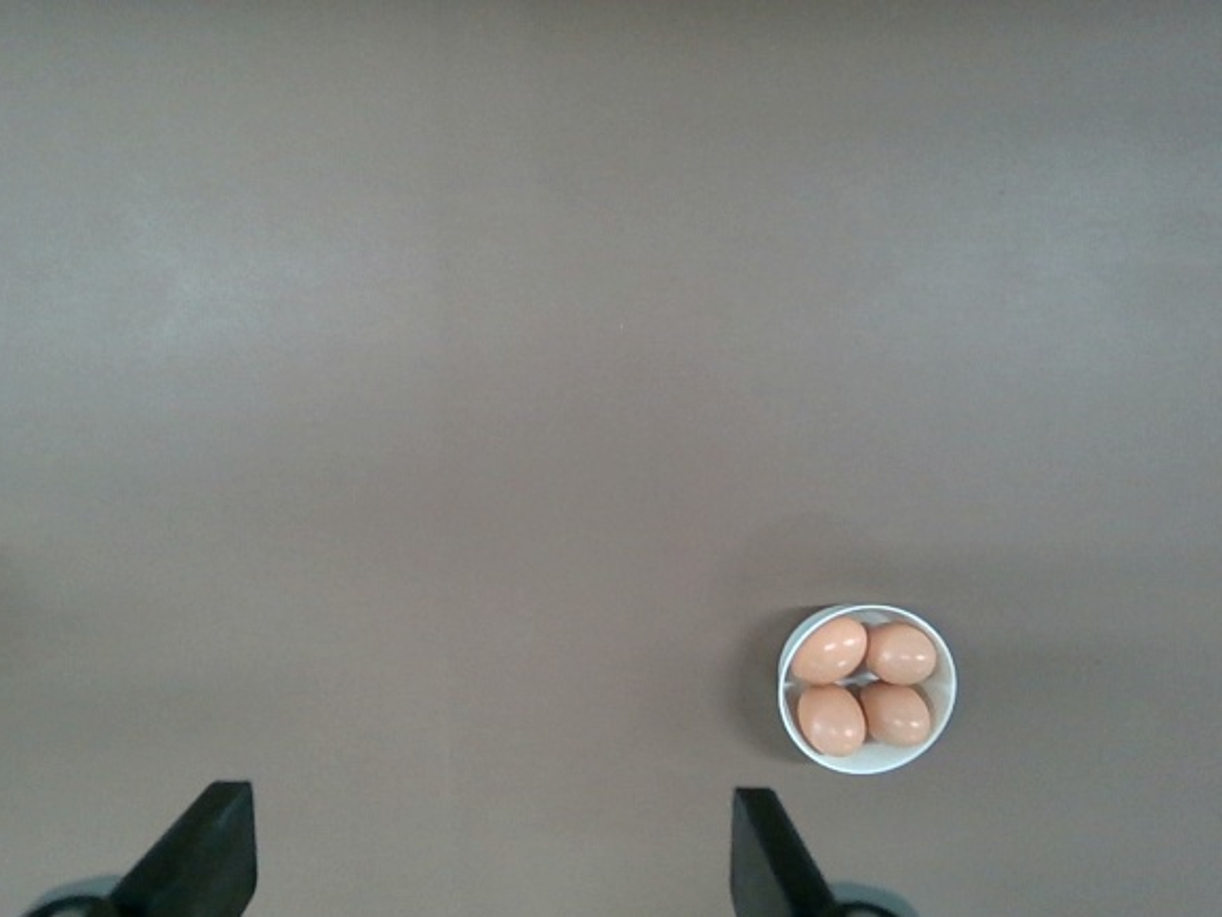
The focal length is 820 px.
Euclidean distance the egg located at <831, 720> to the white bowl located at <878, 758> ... 4.6 cm
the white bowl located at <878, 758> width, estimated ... 11.6 cm
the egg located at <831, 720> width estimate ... 4.2 cm
